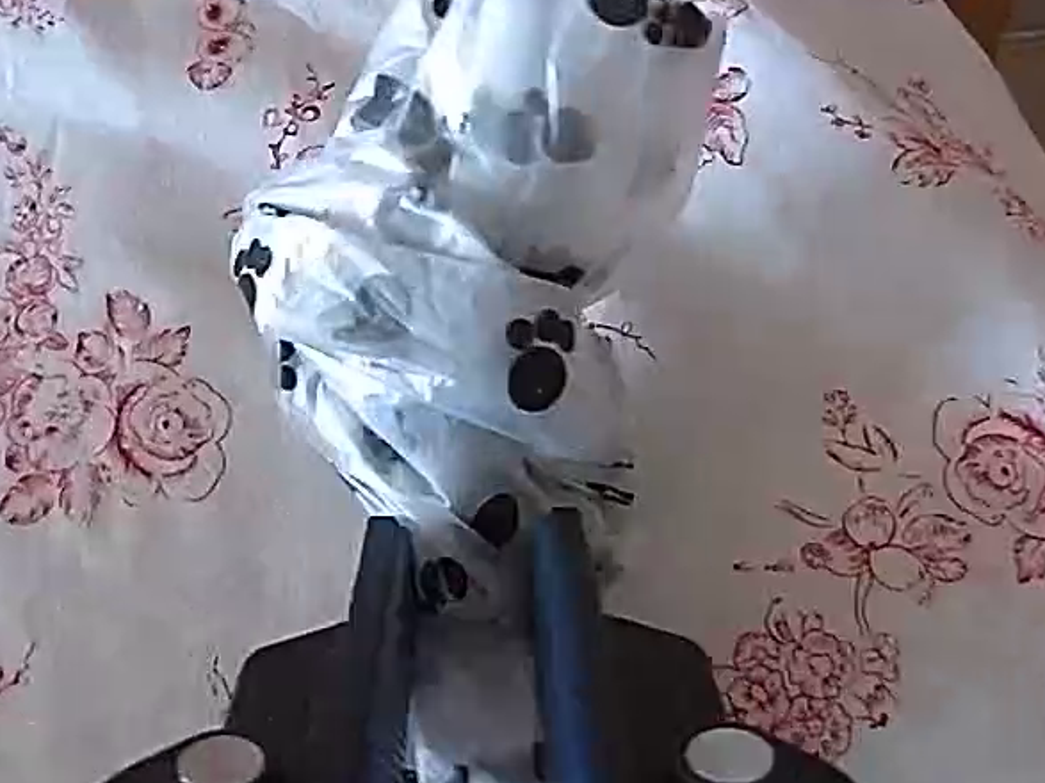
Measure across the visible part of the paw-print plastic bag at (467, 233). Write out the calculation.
Physical size ≈ 4.2 cm
Opposite edges: (257, 191), (620, 264)
Apparent size = √((620 - 257)² + (264 - 191)²) = 370 px
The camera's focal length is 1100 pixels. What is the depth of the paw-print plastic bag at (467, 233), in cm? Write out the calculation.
Distance = focal length × physical size / apparent size = 1100 × 4.2 / 370 = 12.5 cm
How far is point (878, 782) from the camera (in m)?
0.112
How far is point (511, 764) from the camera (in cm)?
10.6
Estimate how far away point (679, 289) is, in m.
0.156
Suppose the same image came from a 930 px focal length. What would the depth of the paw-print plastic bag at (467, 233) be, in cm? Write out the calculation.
Distance = focal length × physical size / apparent size = 930 × 4.2 / 370 = 10.6 cm
